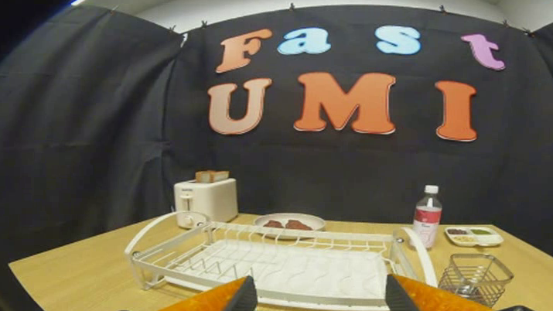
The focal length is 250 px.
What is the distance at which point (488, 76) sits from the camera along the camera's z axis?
0.65 m

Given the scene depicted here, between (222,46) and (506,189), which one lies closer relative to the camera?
(506,189)

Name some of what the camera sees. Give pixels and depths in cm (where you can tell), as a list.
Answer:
- tray (474, 236): 48.6 cm
- wire basket (474, 278)
- bottle (428, 217): 45.6 cm
- toaster (207, 199): 66.1 cm

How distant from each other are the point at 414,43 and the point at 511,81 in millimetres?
417

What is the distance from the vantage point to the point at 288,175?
0.90m

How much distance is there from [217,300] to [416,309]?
9.8 cm

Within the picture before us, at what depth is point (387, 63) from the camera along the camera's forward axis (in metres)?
0.79

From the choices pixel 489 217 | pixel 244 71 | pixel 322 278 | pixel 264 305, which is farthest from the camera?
pixel 244 71

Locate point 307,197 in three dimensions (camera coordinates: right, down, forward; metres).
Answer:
(0.107, 0.167, 0.864)

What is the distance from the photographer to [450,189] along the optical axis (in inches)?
27.09

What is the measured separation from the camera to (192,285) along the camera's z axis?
32.8cm

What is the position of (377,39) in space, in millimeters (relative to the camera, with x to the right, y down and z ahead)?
(350, -517, 802)

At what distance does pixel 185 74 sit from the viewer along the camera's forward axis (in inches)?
43.24

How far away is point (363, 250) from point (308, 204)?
382 millimetres

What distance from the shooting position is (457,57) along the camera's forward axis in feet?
2.28

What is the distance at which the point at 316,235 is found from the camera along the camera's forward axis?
0.49 meters

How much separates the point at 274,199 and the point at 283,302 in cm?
62.1

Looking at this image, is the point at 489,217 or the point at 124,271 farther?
the point at 489,217
